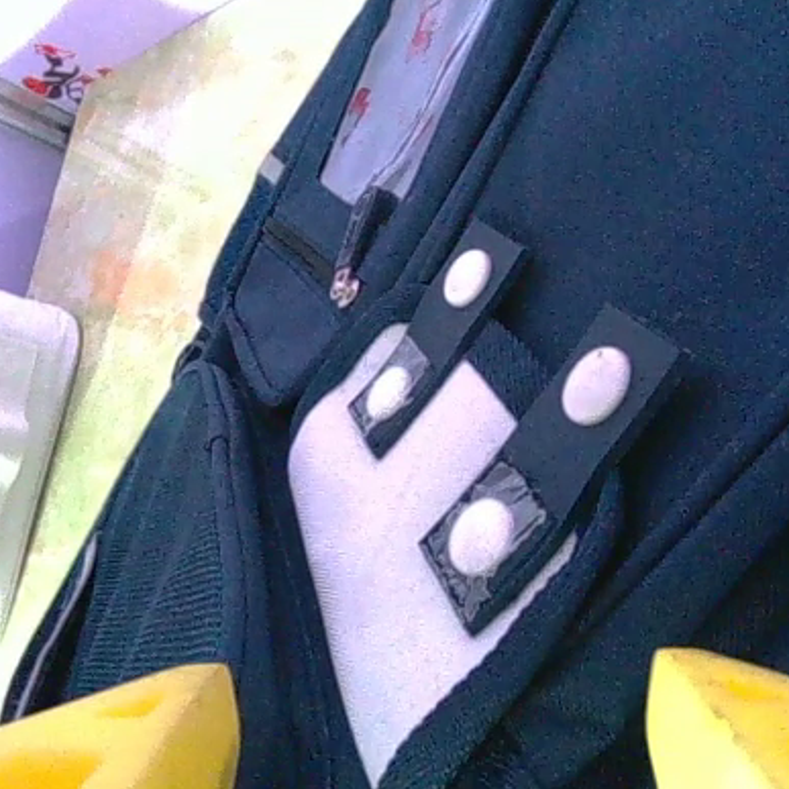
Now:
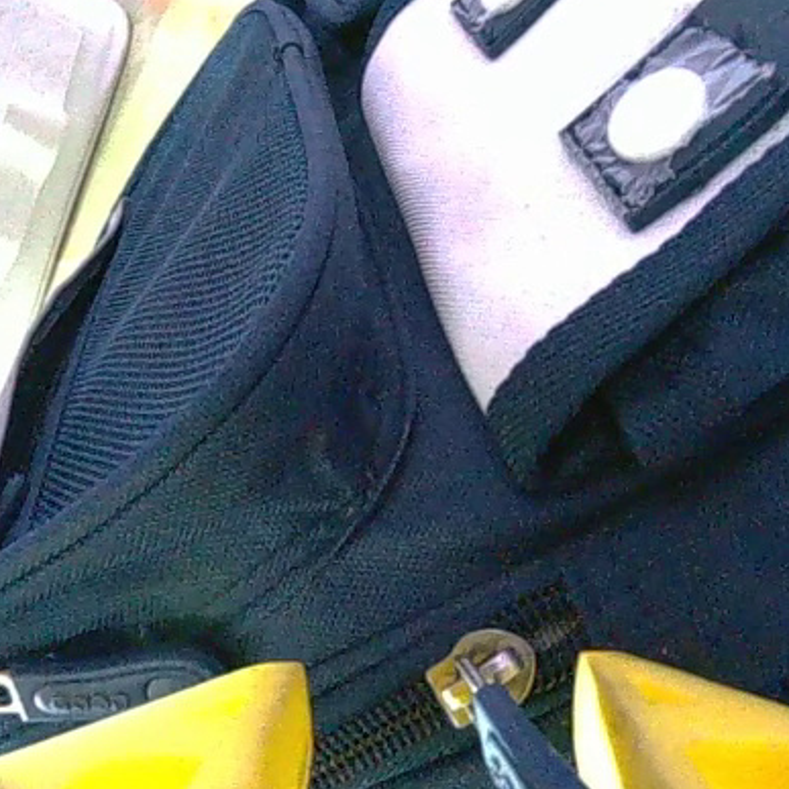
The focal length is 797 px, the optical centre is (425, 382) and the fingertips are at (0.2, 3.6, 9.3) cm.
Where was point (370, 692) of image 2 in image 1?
out of view
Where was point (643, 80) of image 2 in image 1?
[471, 505]
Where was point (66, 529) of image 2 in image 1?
out of view
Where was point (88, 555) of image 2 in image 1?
out of view
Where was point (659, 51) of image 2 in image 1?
[482, 479]
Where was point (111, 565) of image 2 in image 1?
out of view
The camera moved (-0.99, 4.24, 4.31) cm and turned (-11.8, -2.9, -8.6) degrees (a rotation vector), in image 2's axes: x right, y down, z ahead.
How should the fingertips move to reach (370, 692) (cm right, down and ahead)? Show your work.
Same point in image 1: out of view, so can't triangulate
Estimated depth ≈ 11.5 cm
Right of the camera = (x − centre x) × depth / focal length = (370 − 425) × 11.5 / 797 = -0.8 cm
Down from the camera = (y − centre y) × depth / focal length = (692 − 382) × 11.5 / 797 = 4.5 cm
From the fingertips = (right, down, depth) − fingertips = (-0.8, 4.5, 11.5) − (0.2, 3.6, 9.3) = (-1.0, 0.9, 2.2) cm
Between the fingers? no
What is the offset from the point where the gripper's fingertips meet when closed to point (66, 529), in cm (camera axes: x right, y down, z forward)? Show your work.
Same point in image 1: out of view, so can't triangulate
Estimated depth ≈ 10.5 cm
Right of the camera = (x − centre x) × depth / focal length = (66 − 425) × 10.5 / 797 = -4.7 cm
Down from the camera = (y − centre y) × depth / focal length = (529 − 382) × 10.5 / 797 = 1.9 cm
From the fingertips = (right, down, depth) − fingertips = (-4.7, 1.9, 10.5) − (0.2, 3.6, 9.3) = (-4.9, -1.7, 1.2) cm
Between the fingers? no
